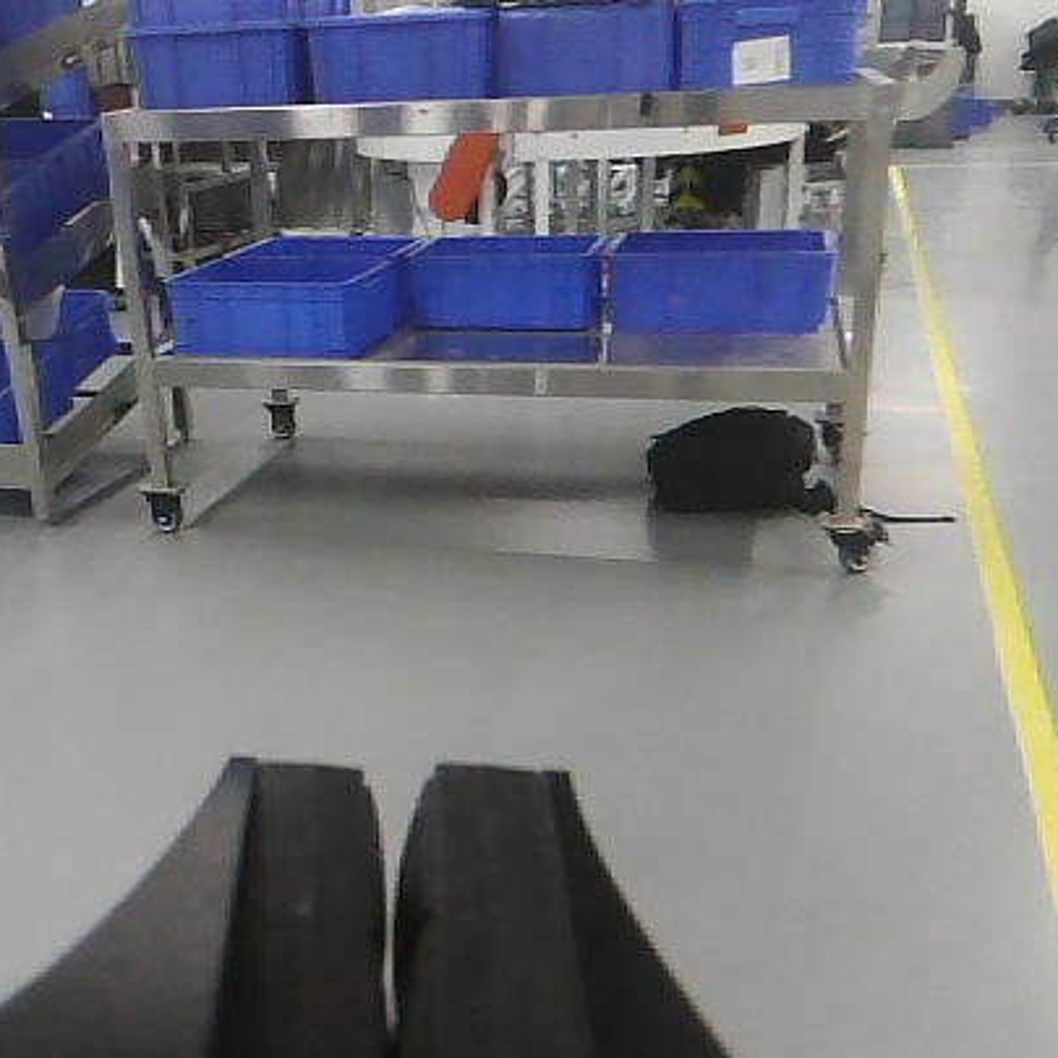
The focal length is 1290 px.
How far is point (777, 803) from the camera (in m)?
1.71
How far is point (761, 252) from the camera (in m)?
2.58
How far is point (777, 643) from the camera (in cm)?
213.6
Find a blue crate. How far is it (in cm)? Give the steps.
Pixel: (680, 280)
Endpoints: (612, 282), (832, 282)
Size in pixels = 832 - 612 = 220 px
Physical size ≈ 42.8 cm
Depth = focal length · physical size / size in pixels = 1290 · 42.8 / 220 = 251.0 cm
